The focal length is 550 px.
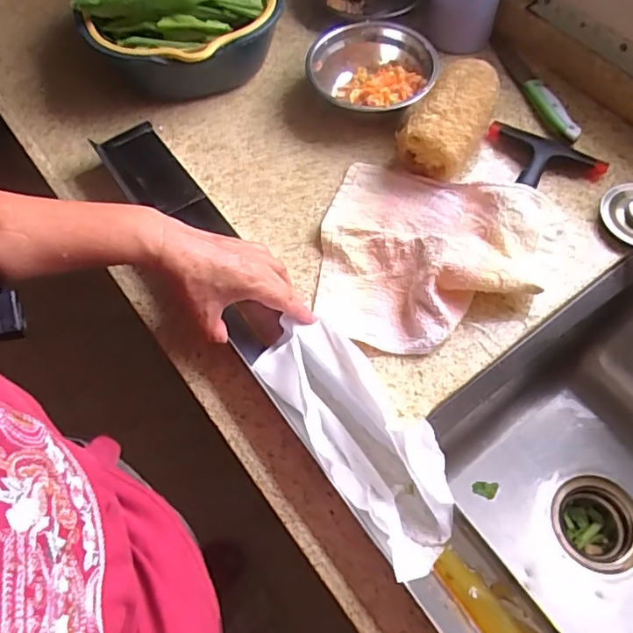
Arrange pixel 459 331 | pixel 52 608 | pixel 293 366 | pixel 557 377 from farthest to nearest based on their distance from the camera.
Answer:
pixel 557 377, pixel 459 331, pixel 293 366, pixel 52 608

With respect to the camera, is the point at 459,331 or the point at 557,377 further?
the point at 557,377

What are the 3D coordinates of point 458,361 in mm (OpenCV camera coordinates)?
(134, 42, 518)

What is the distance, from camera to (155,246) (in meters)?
0.426

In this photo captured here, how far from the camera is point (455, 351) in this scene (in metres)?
0.522

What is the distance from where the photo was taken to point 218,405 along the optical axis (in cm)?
50.2

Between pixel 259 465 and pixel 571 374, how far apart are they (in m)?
0.453

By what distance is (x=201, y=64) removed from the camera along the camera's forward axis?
0.604m

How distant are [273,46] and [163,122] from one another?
0.661ft

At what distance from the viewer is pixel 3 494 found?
0.190 metres

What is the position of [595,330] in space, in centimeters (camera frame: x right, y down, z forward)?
(34.6, 1.8, 68.5)

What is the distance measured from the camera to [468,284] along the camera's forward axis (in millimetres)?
520

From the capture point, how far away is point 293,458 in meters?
0.481

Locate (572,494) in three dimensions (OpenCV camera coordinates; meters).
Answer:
(0.321, 0.224, 0.695)

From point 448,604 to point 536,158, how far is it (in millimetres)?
451

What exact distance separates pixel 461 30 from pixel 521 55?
0.086 m

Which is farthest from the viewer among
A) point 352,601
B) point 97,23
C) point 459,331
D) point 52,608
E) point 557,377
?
point 557,377

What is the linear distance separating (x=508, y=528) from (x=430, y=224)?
37.5 cm

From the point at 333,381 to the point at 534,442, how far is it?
35.1 centimetres

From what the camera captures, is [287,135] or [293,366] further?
[287,135]

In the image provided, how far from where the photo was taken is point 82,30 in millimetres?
623

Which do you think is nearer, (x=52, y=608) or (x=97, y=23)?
(x=52, y=608)

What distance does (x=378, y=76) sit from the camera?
664mm
